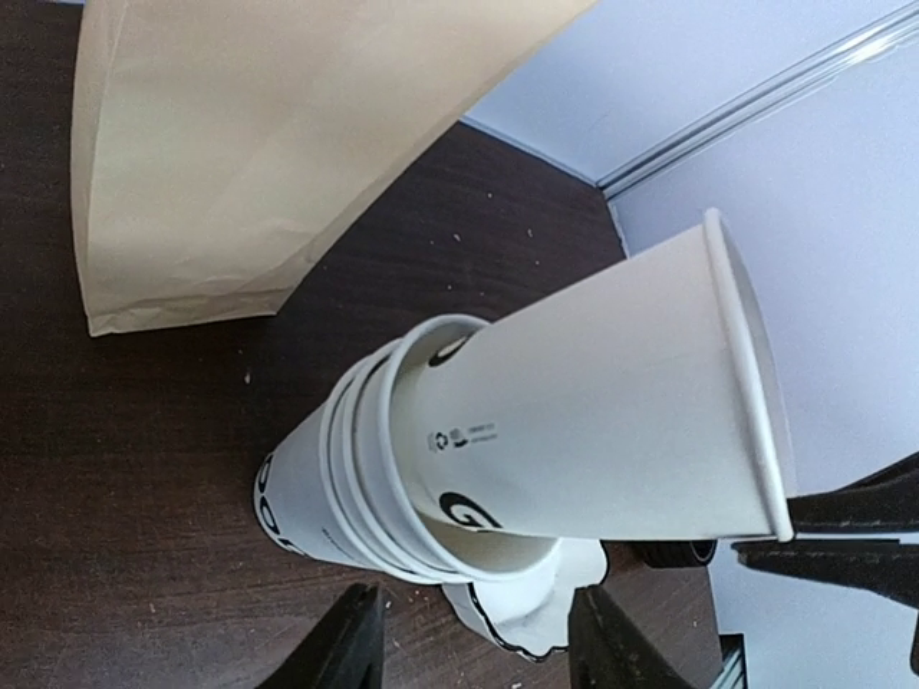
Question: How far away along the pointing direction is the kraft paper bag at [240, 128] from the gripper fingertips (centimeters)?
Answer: roughly 6.8 centimetres

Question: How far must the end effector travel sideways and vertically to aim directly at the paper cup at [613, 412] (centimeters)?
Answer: 2.7 centimetres right / 3.9 centimetres up

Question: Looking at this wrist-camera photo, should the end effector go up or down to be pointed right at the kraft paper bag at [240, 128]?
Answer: up

